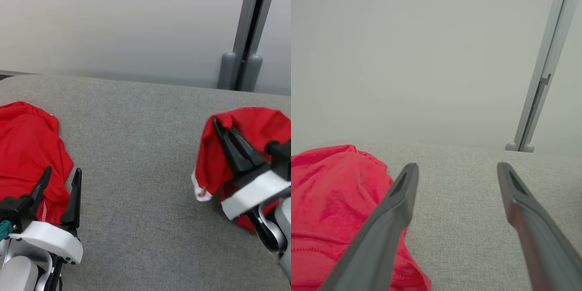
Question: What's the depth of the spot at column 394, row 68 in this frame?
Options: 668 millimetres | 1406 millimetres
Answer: 668 millimetres

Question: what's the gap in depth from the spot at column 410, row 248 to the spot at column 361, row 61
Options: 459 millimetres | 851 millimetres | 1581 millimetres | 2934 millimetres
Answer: 459 millimetres

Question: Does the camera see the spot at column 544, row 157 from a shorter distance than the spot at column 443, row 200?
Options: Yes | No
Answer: No

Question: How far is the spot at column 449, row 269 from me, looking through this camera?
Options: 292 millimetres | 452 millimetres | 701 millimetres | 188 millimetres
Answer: 188 millimetres

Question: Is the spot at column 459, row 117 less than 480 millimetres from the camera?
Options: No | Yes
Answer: No

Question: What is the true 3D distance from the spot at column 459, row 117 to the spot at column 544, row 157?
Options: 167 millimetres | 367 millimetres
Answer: 367 millimetres

